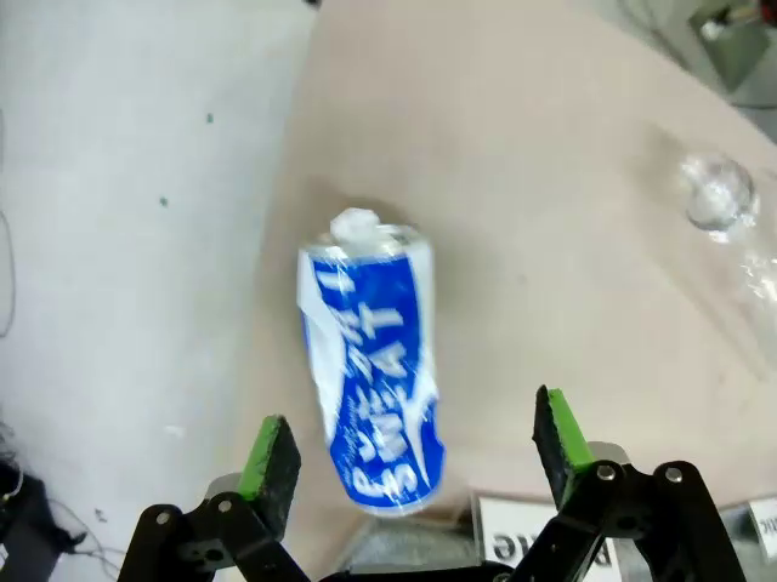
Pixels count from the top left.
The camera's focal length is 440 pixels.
Is the blue can seen at 369,365 more than 9.5 cm wide, edge to edge?
(A) No
(B) Yes
(A)
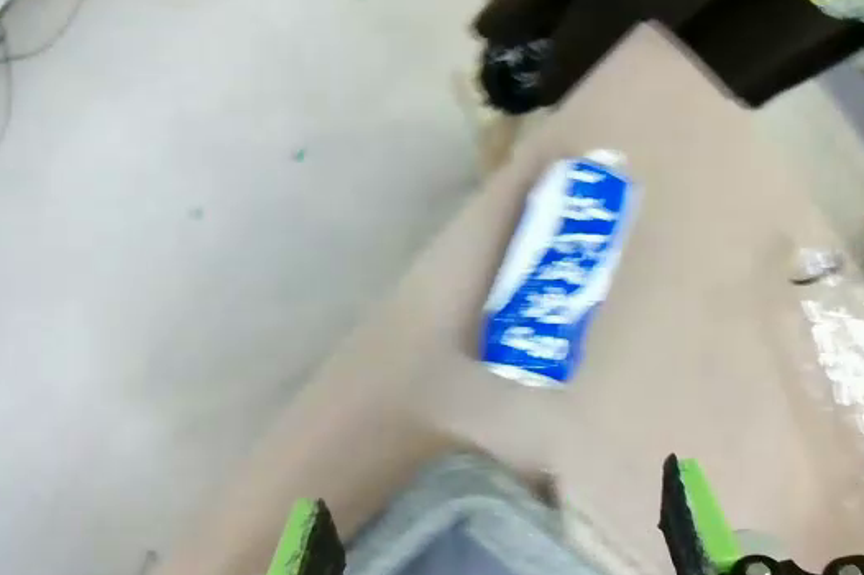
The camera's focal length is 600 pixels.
Is the blue-and-white can seen at 559,270 more than 4 cm wide, edge to edge?
(A) Yes
(B) No
(A)
